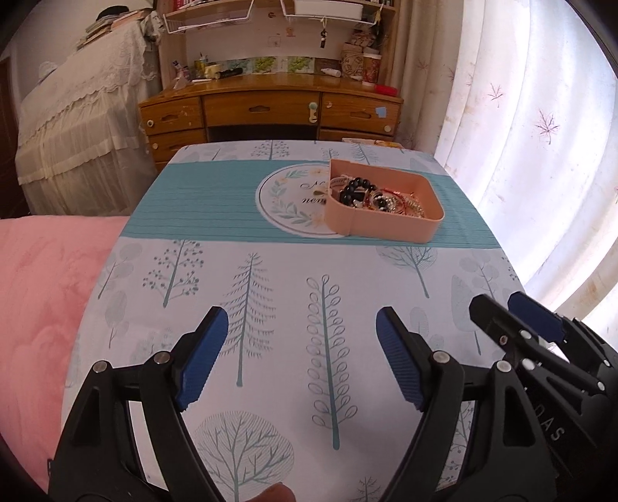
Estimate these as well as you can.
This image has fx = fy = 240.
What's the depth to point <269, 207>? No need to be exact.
0.36 m
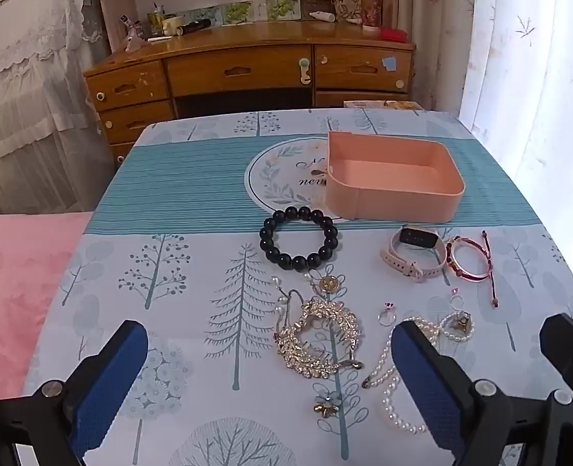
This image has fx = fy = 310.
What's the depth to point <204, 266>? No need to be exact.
0.33 m
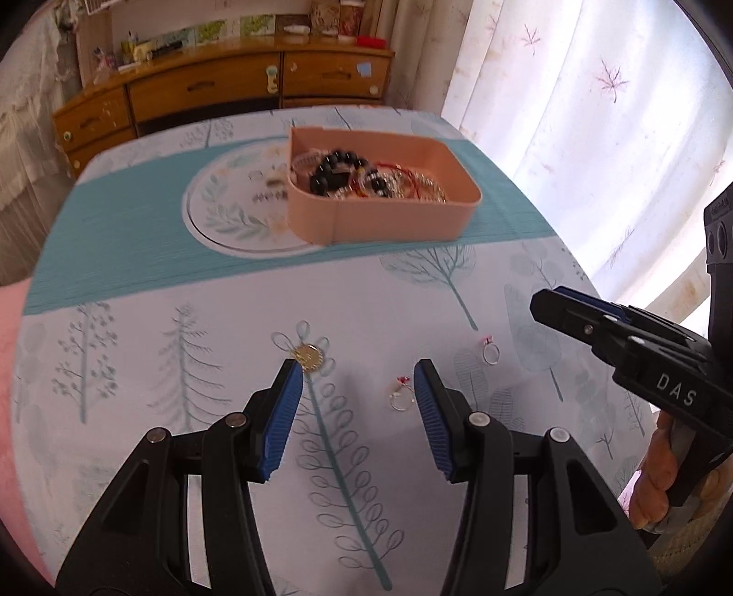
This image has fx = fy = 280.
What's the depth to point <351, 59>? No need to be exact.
0.62 m
